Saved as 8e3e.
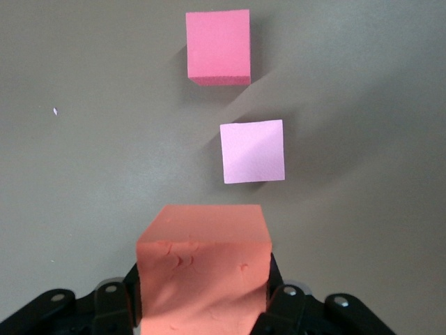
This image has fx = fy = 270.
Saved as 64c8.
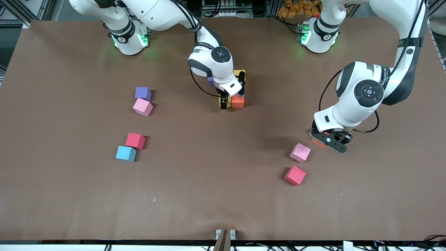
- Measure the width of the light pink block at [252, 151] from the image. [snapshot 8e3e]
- Approx. 0.061 m.
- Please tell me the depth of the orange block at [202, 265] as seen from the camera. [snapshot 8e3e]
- Approx. 0.121 m.
